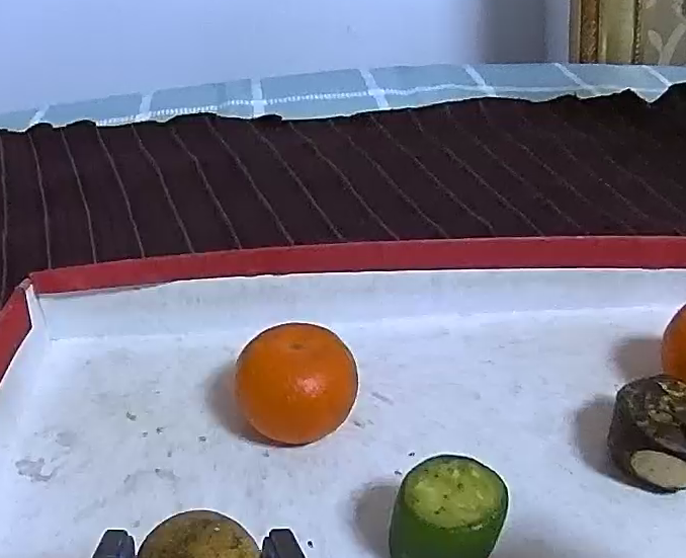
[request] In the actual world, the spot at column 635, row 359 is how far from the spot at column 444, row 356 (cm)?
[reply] 8.1 cm
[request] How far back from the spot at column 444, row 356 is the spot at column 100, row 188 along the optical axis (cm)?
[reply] 14.6 cm
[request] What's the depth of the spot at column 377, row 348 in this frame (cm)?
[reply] 30.2 cm
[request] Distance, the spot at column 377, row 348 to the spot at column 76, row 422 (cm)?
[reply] 12.1 cm
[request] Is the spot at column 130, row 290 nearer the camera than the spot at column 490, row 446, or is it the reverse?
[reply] the spot at column 490, row 446
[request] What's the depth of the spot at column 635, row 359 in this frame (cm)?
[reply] 29.4 cm
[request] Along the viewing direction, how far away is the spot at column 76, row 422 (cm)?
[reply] 26.7 cm
